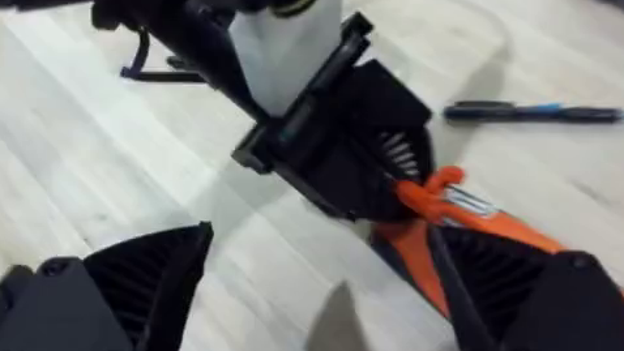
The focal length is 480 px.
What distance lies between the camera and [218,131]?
0.463m

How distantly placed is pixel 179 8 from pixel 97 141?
315 mm

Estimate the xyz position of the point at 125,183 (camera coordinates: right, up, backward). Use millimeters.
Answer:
(-185, -8, -476)

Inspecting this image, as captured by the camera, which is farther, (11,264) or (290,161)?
(11,264)

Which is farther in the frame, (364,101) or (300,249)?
(300,249)

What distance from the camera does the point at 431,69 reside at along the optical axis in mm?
422

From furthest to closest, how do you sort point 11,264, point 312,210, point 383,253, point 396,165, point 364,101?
1. point 11,264
2. point 312,210
3. point 383,253
4. point 396,165
5. point 364,101

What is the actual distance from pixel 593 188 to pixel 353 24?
229mm

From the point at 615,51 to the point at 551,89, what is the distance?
56 millimetres

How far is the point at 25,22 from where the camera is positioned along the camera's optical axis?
1.930 ft

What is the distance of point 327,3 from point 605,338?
162 millimetres

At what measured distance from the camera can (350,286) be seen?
385mm

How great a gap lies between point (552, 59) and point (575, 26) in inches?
1.33

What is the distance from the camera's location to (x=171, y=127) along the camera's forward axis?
480 mm

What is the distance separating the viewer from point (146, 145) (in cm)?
48.3

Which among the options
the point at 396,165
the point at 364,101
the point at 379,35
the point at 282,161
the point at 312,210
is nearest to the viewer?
the point at 282,161

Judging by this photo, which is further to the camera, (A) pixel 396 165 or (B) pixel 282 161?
(A) pixel 396 165

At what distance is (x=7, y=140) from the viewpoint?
1.762 feet

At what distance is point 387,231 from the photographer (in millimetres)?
345

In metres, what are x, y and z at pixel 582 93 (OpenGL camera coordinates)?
(0.215, 0.065, -0.380)

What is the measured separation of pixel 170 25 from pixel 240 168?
22.1 cm

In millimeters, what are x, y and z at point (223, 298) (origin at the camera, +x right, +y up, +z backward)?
(-76, -107, -412)

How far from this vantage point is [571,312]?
118 millimetres
